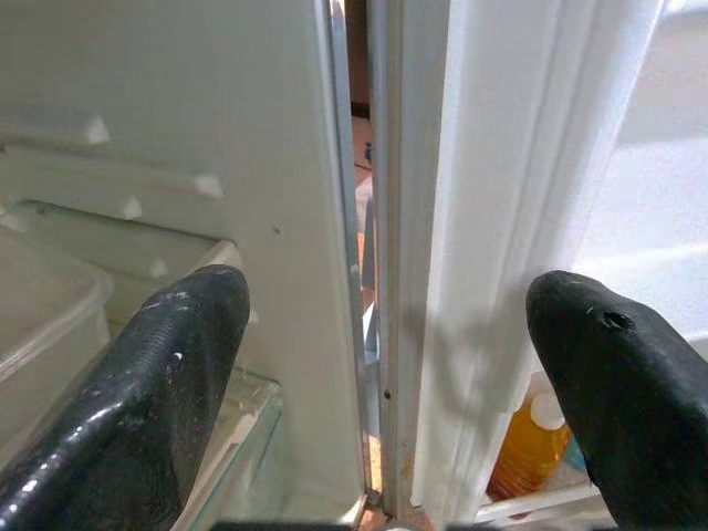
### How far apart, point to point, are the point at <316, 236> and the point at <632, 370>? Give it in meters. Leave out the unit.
0.243

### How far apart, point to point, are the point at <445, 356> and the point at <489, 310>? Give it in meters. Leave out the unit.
0.084

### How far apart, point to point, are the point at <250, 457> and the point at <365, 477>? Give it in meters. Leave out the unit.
0.162

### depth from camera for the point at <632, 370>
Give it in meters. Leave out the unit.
0.067

